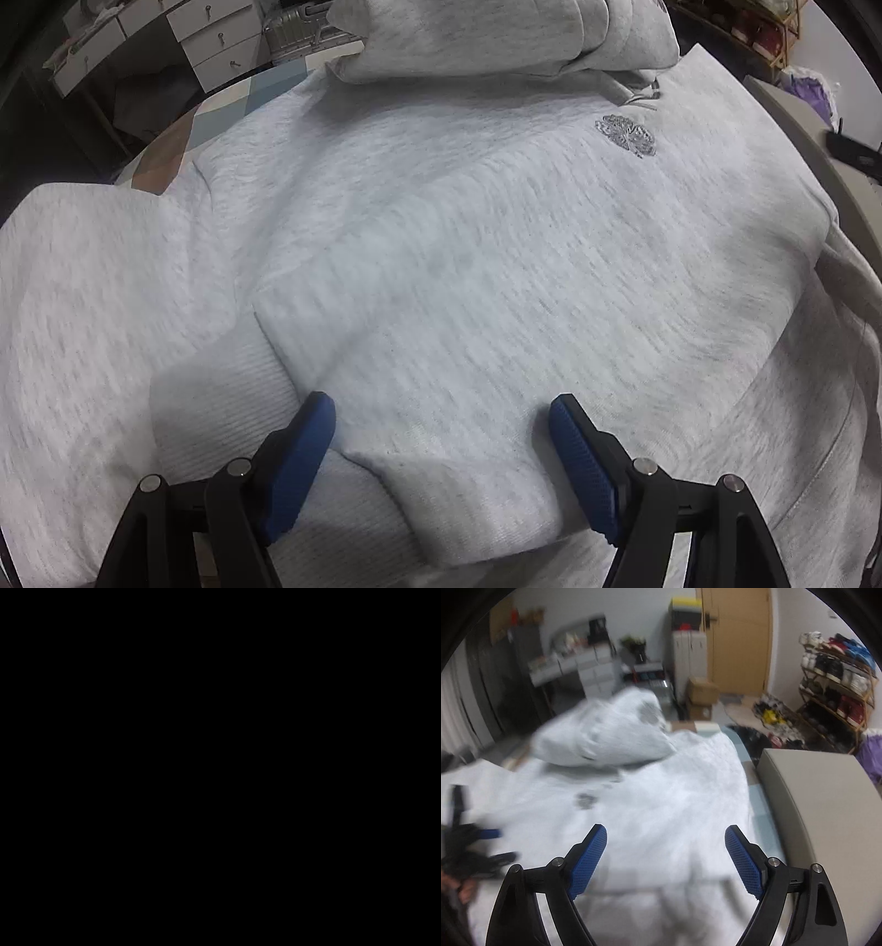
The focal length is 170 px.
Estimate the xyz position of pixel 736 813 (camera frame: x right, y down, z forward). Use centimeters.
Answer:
(8.9, 4.4, 20.2)

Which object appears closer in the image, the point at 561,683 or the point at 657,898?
the point at 657,898

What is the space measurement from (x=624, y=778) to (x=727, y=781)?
0.163 metres

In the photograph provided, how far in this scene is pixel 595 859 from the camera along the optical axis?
0.293ft

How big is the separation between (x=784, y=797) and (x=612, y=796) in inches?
10.45

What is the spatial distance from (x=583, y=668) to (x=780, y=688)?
2.099 m

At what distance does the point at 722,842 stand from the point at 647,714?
0.205 meters

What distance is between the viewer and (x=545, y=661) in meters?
1.039

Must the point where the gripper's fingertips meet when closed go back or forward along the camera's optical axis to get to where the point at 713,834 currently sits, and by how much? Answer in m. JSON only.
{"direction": "forward", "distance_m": 0.060}

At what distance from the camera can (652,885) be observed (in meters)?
0.161

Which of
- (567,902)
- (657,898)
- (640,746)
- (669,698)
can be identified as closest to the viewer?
(567,902)

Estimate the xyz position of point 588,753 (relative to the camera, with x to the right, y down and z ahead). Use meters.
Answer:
(-0.124, -0.041, 0.249)

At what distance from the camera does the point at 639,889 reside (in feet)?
0.523

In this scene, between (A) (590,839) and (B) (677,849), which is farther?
(B) (677,849)

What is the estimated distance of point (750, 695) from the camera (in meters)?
1.768

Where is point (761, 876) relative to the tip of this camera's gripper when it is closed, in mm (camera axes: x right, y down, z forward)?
(44, 10, -67)

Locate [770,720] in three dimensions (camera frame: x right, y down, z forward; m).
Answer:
(0.851, -0.482, 1.155)

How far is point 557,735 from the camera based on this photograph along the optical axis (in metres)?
0.242

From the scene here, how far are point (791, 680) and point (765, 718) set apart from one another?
703mm

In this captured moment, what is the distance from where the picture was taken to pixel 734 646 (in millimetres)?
1337

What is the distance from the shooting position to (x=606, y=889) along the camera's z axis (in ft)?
0.527

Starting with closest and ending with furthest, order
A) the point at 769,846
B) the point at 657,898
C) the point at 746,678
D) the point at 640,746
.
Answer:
the point at 657,898 < the point at 769,846 < the point at 640,746 < the point at 746,678

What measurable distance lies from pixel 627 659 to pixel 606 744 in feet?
5.409

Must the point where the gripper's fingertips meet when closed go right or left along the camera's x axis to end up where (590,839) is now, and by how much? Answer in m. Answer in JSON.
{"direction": "left", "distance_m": 0.047}

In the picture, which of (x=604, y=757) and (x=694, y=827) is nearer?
(x=694, y=827)

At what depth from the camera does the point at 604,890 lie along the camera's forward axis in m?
0.159

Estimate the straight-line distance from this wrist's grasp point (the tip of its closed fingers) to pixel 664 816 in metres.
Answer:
0.094
